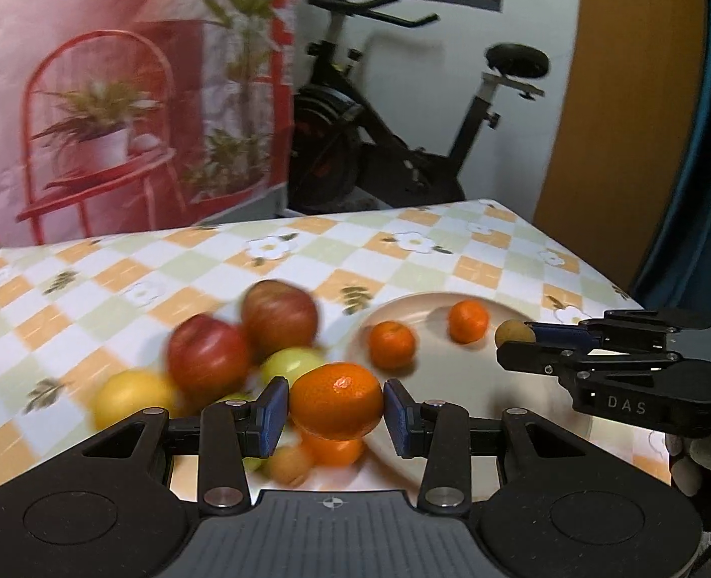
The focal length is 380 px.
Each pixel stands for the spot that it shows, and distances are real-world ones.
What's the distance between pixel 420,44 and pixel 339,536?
1.57 m
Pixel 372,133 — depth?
1.25 m
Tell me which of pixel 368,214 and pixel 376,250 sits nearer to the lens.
pixel 376,250
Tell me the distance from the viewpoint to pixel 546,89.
1.10 m
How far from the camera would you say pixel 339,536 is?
0.05 m
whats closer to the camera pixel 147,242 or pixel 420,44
pixel 147,242
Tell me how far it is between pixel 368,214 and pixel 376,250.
0.11 m
